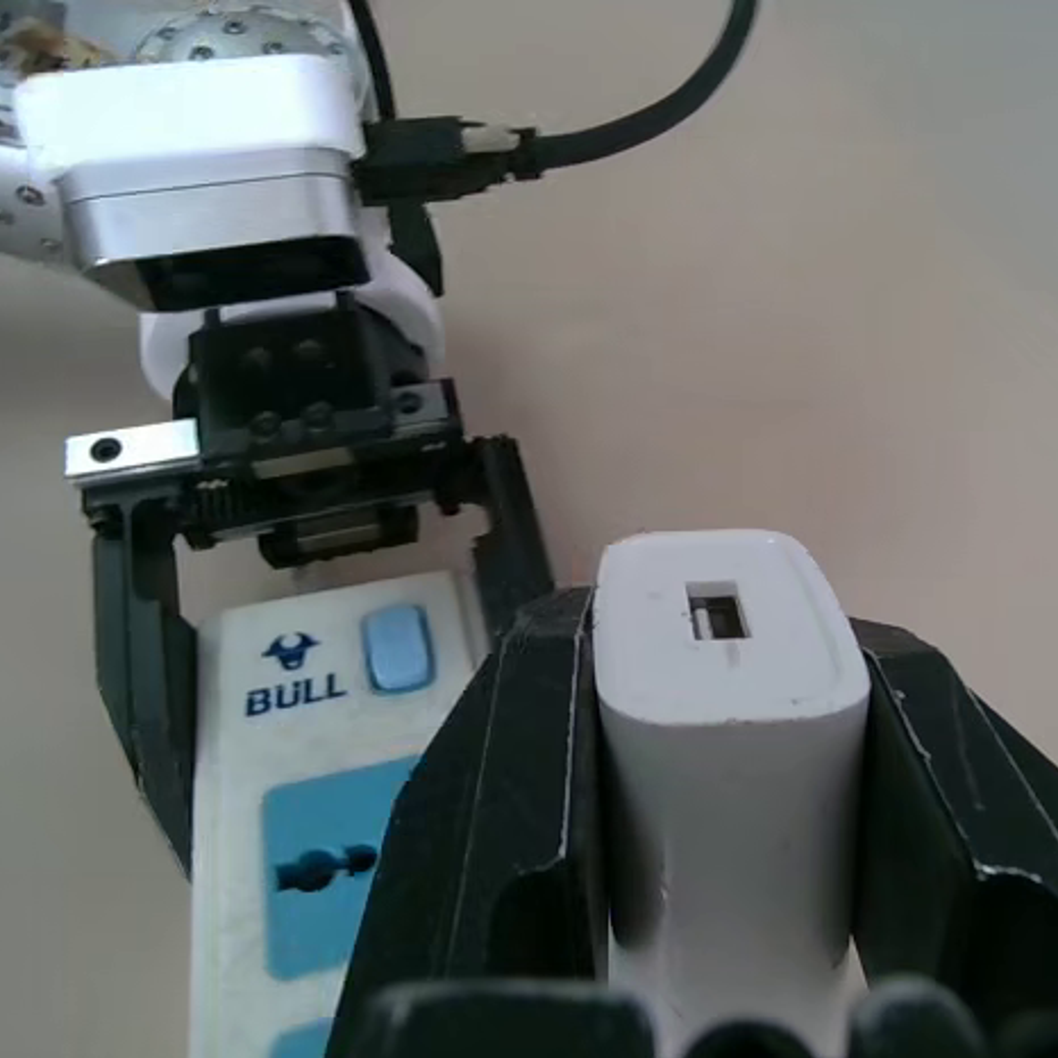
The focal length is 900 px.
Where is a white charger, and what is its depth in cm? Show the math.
Location: (727, 657)
Edge pixels: (611, 798), (857, 794)
Apparent size = √((857 - 611)² + (798 - 794)²) = 246 px
Physical size ≈ 2.0 cm
Depth = focal length · physical size / apparent size = 900 · 2.0 / 246 = 7.3 cm
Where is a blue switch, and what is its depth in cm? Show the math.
Location: (396, 634)
Edge pixels: (365, 655), (430, 644)
Apparent size = √((430 - 365)² + (655 - 644)²) = 66 px
Physical size ≈ 1.3 cm
Depth = focal length · physical size / apparent size = 900 · 1.3 / 66 = 17.7 cm
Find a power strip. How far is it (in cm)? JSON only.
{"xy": [323, 693], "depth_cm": 17.5}
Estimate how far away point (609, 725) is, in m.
0.07
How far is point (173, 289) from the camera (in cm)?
15.3
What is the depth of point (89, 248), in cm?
13.4
